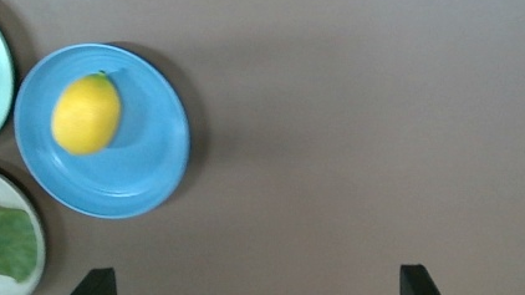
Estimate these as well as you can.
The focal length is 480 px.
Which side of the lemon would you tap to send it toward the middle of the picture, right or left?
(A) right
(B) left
(B)
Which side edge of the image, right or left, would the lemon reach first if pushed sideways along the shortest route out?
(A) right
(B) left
(B)
